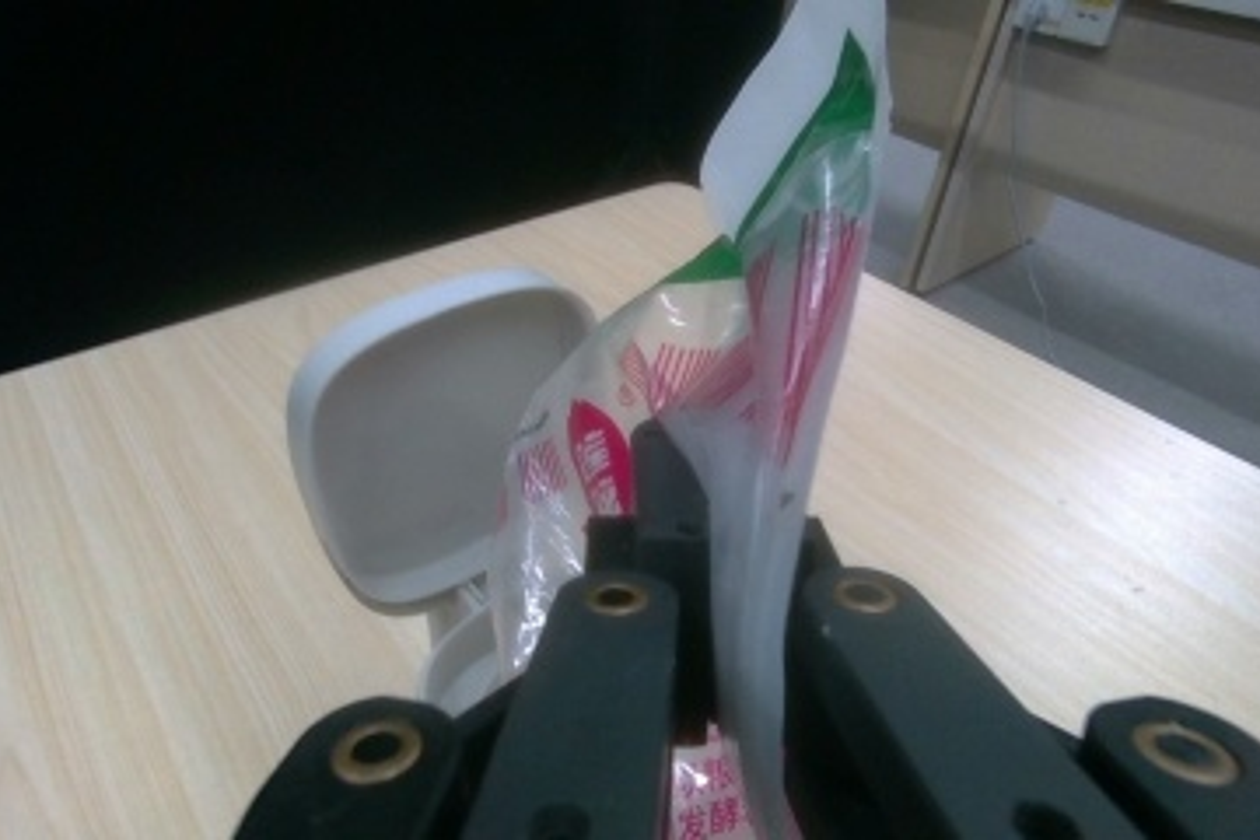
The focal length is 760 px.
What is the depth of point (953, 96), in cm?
156.4
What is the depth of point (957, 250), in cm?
182.8
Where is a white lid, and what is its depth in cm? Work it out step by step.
Position in the image: (418, 379)
Edges: (343, 575), (477, 275)
Apparent size = sqrt((477 - 343)^2 + (575 - 275)^2) = 329 px
Physical size: about 7.2 cm
Depth = focal length * physical size / apparent size = 760 * 7.2 / 329 = 16.6 cm
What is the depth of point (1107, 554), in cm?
35.2
